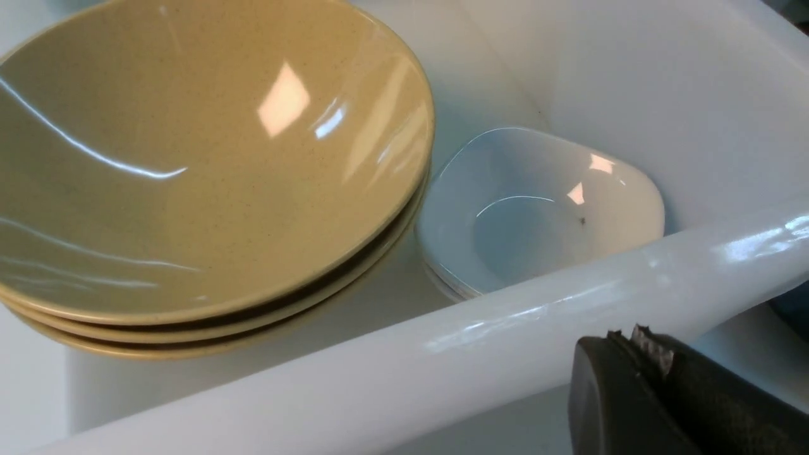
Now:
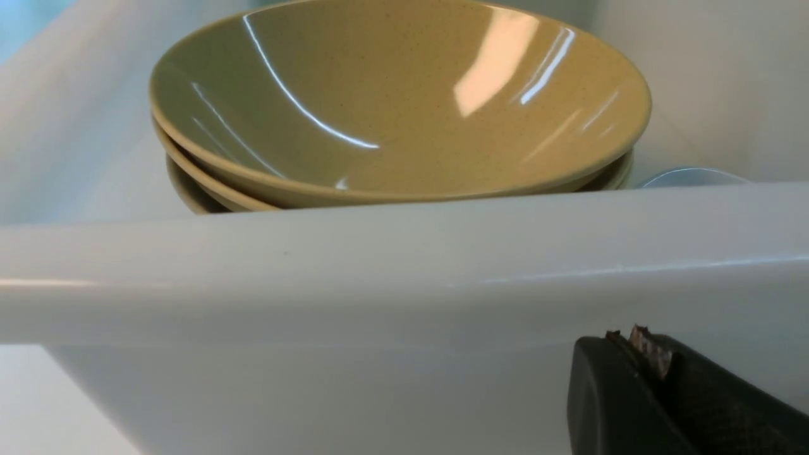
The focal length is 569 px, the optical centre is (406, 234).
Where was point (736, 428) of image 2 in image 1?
on the gripper
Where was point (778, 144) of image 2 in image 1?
[571, 90]
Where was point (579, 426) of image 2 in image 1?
on the gripper
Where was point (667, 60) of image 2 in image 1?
out of view
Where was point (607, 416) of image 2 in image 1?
on the gripper
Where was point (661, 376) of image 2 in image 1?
on the gripper
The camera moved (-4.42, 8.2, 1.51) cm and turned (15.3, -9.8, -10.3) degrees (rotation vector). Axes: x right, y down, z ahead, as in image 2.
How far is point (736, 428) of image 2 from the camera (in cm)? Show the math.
In image 1: it moves with the camera, so can't triangulate
Estimated depth ≈ 8.7 cm
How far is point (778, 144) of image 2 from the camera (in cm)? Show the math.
In image 1: (571, 90)
Lens distortion: small
Without the rotation = (571, 90) rotated by (-15.3, 9.8, 10.3) degrees = (688, 282)
Disparity in y = 282 − 144 = 138 px
Pixels from centre = 282 − 234 = 48 px
Depth = (focal length × move down − pixels from centre × move ahead) ÷ disparity = (569 × 8.2 − 48 × 1.51) ÷ 138 = (4665.8 − 72.48) ÷ 138 = 4593.32 ÷ 138 = 33.3 cm
